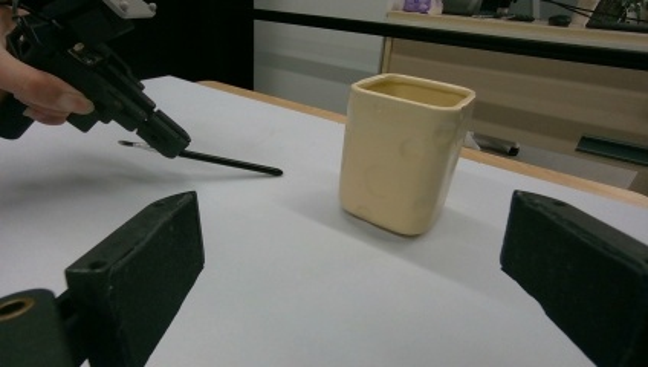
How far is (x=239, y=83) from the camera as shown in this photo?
1704mm

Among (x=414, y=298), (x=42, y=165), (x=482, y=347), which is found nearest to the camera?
(x=482, y=347)

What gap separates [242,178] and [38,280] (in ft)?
0.57

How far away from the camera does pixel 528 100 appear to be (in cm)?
123.2

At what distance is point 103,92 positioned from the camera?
259 mm

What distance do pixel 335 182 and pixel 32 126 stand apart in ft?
1.29

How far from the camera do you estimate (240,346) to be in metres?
0.18

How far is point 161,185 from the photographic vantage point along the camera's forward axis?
0.31 meters

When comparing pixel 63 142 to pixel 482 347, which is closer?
pixel 482 347

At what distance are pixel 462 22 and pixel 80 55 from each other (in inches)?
51.62

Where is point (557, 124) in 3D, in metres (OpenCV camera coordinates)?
(0.861, -0.216, 1.215)

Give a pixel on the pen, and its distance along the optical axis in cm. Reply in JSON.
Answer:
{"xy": [230, 162], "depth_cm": 34.0}

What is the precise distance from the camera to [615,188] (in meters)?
0.41

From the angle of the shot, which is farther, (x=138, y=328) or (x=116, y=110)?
(x=116, y=110)

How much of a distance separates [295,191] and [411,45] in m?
1.27

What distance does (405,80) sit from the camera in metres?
0.29

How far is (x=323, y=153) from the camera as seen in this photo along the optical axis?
40.0cm

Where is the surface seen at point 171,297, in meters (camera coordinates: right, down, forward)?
(-0.034, 0.025, 0.073)
